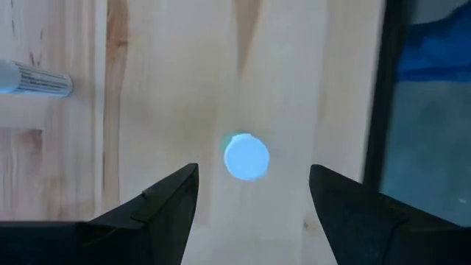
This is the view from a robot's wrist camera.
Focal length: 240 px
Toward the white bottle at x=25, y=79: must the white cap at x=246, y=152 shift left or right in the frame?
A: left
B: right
A
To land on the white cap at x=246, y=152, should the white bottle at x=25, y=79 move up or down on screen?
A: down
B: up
A
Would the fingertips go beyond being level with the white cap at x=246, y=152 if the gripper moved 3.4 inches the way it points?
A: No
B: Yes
B
